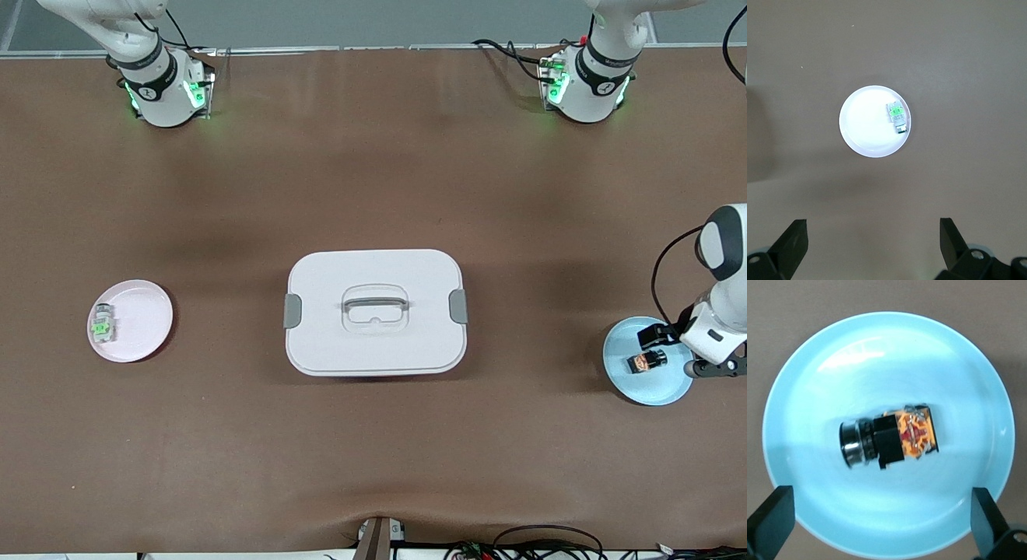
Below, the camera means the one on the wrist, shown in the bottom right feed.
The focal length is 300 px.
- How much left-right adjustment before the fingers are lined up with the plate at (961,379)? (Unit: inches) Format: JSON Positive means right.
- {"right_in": 2.2}
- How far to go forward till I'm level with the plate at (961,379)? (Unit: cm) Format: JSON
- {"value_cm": 6.8}
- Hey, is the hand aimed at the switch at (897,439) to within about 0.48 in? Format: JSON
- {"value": false}
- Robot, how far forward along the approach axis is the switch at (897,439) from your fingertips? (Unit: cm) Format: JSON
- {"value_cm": 4.8}
